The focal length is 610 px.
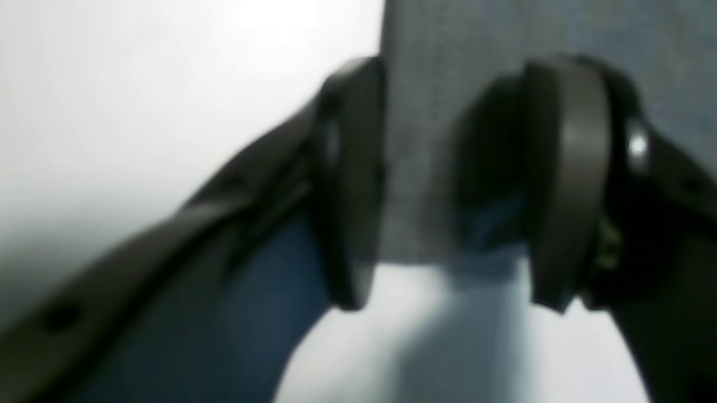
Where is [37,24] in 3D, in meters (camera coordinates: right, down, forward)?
(-0.057, -0.032, 0.118)

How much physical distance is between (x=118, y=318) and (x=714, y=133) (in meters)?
0.138

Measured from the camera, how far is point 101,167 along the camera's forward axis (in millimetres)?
123

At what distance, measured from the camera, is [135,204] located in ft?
0.407

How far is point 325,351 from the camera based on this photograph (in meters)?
0.133

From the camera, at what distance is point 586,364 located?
5.66 inches

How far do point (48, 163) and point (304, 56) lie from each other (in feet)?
0.164

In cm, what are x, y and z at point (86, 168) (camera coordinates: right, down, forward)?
(-4.9, -0.7, 12.2)

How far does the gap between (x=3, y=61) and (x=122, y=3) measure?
2.2 centimetres

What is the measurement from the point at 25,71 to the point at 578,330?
12.7cm

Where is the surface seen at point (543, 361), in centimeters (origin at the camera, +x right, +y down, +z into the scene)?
(4.4, 3.8, 14.2)

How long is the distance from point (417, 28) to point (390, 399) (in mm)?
80

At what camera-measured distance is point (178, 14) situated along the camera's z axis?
0.397 feet

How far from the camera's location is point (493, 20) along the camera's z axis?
0.124 meters

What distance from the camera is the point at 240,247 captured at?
83mm

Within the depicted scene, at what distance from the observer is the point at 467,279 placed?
135 millimetres

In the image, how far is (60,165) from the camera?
12.2 cm
